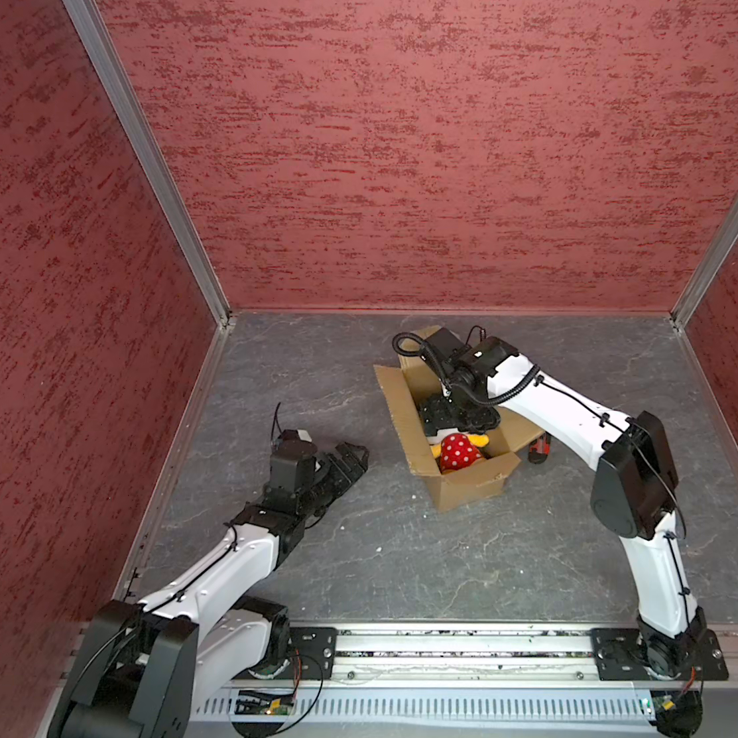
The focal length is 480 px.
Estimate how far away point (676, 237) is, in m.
1.091
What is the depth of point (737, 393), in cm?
106.6
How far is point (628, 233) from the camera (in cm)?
108.0
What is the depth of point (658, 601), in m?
0.622
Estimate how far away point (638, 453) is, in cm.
58.7
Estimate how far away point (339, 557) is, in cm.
85.5
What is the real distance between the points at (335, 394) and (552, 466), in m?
0.494
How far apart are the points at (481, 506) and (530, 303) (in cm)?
56.1
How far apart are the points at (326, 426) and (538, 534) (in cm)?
47.8
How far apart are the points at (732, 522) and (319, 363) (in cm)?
91.4
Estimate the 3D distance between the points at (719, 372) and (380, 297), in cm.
83.3
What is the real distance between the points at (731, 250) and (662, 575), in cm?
80.5
